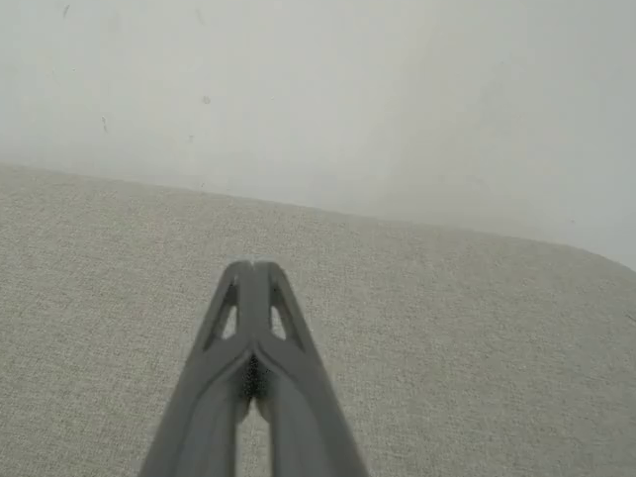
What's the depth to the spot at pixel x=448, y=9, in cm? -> Estimated at 47.2 cm.
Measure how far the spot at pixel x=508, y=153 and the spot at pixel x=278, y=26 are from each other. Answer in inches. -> 11.4 in
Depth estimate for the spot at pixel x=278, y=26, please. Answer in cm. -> It's 48.4 cm away.
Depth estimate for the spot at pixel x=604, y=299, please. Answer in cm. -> Maybe 42.4 cm.
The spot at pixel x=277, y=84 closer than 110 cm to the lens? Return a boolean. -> true
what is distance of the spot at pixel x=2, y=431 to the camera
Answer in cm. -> About 21.7 cm from the camera.
